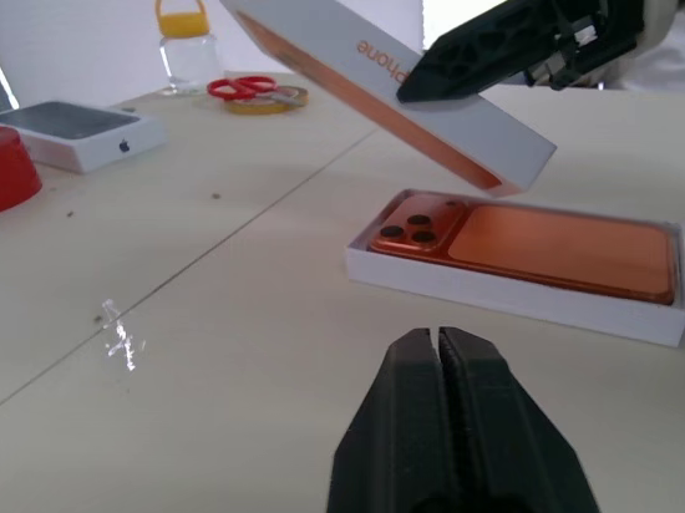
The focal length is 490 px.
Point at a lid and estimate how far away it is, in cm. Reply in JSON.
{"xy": [179, 25], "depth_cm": 64.4}
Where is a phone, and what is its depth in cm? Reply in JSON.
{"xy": [617, 245], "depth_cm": 26.4}
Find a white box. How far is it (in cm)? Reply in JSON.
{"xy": [639, 320], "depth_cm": 22.8}
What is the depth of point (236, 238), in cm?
33.4
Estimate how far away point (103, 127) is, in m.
0.475
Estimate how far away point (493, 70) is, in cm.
23.4
